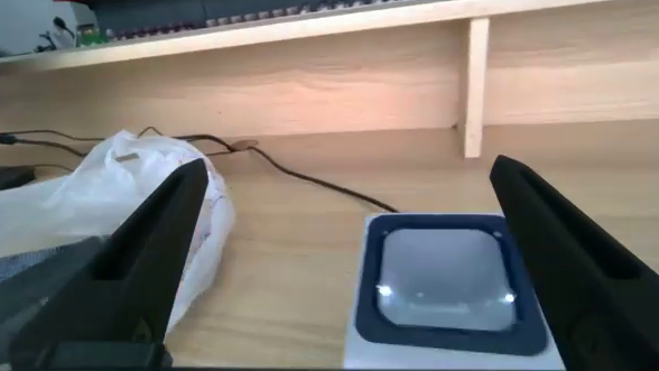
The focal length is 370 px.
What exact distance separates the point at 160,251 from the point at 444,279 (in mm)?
153

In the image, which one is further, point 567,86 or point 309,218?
point 567,86

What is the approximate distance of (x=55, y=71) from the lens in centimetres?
64.2

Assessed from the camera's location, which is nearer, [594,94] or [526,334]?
[526,334]

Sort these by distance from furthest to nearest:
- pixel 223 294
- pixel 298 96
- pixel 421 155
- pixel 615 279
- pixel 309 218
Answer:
pixel 298 96 → pixel 421 155 → pixel 309 218 → pixel 223 294 → pixel 615 279

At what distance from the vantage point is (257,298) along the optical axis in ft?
0.929

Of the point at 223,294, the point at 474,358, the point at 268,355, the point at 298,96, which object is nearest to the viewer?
the point at 474,358

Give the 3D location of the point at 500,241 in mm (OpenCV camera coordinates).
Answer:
(96, 31, 206)

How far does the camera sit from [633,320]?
6.6cm

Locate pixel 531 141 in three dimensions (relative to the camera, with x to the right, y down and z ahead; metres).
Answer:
(0.254, -0.055, 0.462)

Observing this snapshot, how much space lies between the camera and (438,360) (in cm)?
15.6

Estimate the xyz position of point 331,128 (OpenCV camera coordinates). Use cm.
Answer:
(0.3, -9.0, 58.2)

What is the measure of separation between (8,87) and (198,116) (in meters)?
0.397

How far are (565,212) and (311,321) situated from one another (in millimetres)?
198

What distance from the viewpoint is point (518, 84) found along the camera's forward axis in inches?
19.14

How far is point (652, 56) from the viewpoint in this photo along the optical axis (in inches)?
17.24

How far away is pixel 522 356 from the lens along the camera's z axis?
0.151 metres

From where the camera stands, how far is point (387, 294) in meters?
0.192

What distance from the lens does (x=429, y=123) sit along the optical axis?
0.539 m

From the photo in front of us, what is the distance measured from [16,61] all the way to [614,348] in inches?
28.78

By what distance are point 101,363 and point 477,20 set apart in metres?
0.426

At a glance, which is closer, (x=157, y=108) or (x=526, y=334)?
(x=526, y=334)

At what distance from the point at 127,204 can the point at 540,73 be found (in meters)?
0.530
